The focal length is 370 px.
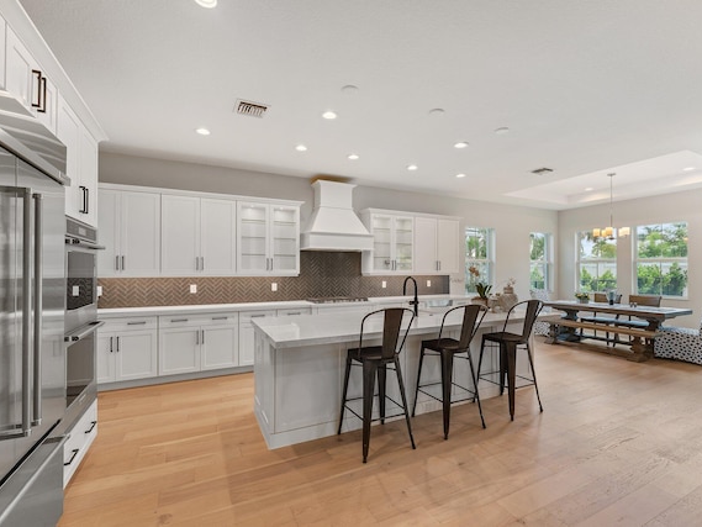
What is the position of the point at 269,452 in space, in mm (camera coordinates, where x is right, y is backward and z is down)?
(-610, -2781, 1421)

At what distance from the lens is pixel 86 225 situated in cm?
279

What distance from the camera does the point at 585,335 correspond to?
23.8ft

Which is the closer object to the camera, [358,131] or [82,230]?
[82,230]

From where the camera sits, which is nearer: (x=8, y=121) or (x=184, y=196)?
(x=8, y=121)

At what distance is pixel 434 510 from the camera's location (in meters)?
2.10

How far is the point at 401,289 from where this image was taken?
6782 mm

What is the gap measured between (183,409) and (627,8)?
15.1 ft

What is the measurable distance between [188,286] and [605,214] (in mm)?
8248

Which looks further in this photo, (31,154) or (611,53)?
(611,53)

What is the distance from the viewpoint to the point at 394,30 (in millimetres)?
2220

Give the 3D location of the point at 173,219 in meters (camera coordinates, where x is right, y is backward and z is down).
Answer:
(-2.25, -4.73, -0.57)

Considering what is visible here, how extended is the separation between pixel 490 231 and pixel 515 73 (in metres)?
5.56

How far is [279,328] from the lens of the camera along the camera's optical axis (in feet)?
9.99

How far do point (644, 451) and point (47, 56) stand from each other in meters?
4.75

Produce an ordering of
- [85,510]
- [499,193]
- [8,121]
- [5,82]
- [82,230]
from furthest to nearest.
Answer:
[499,193]
[82,230]
[85,510]
[5,82]
[8,121]

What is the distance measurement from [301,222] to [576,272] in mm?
6592

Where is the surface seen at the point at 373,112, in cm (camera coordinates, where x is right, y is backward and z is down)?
(21, -339, -140)

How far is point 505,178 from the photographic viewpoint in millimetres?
5803

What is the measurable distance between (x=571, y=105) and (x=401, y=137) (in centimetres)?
162

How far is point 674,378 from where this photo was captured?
4.50m

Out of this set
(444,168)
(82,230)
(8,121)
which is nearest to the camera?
(8,121)

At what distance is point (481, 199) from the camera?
7516mm
